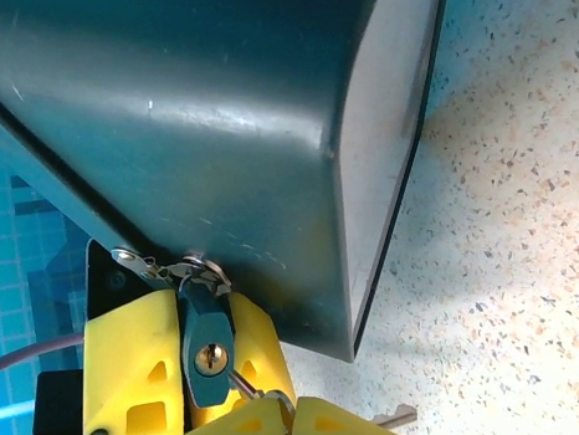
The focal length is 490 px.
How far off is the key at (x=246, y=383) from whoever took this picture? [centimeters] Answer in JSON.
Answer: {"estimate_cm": 12.6}
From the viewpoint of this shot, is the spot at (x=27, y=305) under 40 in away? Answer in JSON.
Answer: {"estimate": true}
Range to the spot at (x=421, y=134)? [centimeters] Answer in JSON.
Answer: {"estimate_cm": 24.5}
